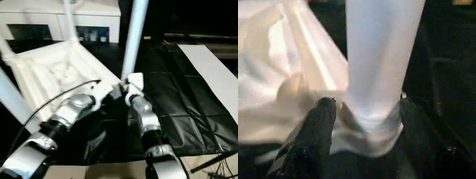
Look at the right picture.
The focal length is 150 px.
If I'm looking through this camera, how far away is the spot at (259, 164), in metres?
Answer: 0.156 metres
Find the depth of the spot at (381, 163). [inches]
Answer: 5.9 inches
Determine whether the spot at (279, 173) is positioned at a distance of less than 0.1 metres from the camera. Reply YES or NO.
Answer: YES
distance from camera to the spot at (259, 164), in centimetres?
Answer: 15.6 centimetres
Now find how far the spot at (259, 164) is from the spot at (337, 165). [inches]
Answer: 3.3 inches
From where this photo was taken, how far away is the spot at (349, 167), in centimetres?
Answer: 14.9 centimetres
